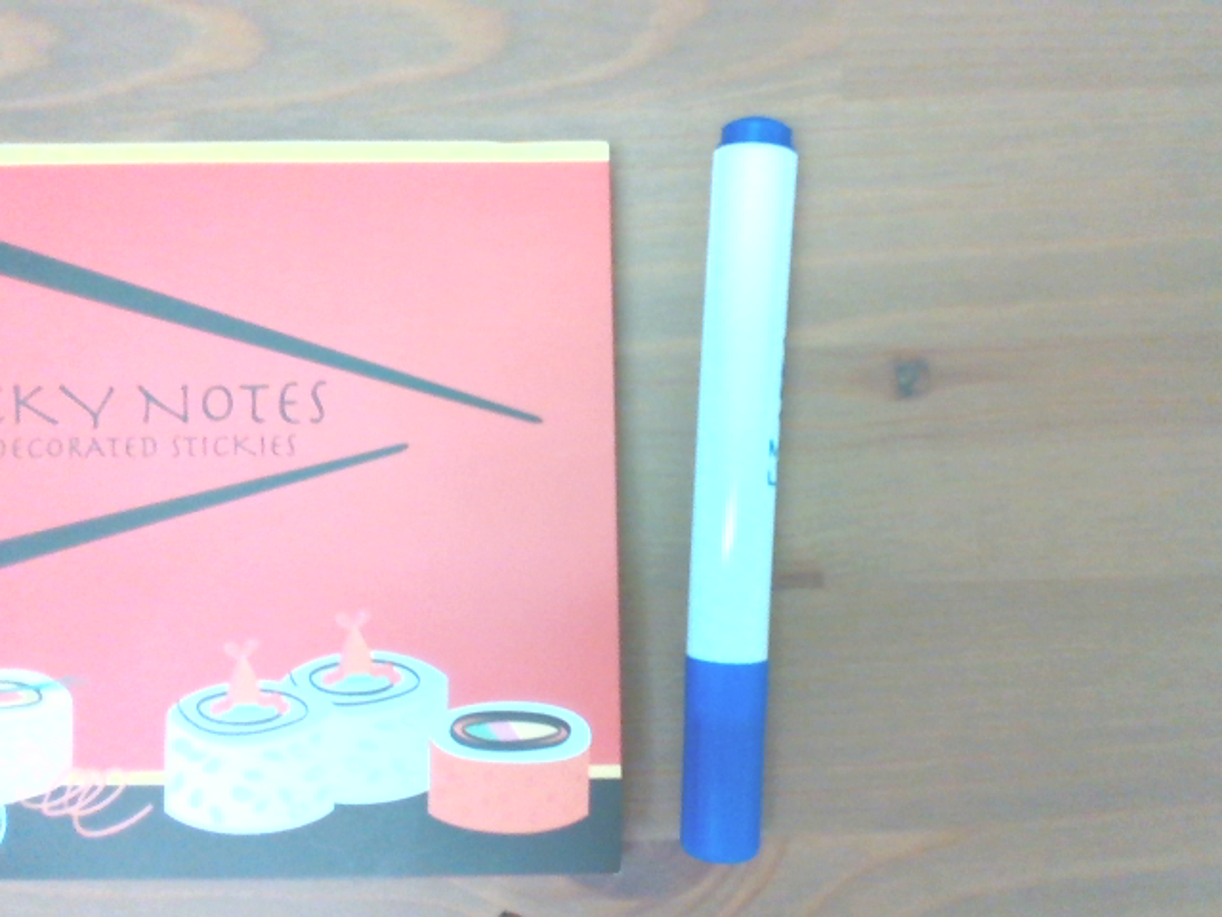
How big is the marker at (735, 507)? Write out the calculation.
Physical size ~ 13.0 cm
Edges: (716, 862), (756, 116)
Size in pixels = sqrt((756 - 716)**2 + (862 - 116)**2) = 747 px
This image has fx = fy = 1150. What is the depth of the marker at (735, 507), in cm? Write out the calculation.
Depth = focal length * physical size / size in pixels = 1150 * 13.0 / 747 = 20.0 cm
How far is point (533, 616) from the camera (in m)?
0.206
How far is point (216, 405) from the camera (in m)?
0.208
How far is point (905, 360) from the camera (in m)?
0.215
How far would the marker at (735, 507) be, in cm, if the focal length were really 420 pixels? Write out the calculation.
Depth = focal length * physical size / size in pixels = 420 * 13.0 / 747 = 7.3 cm
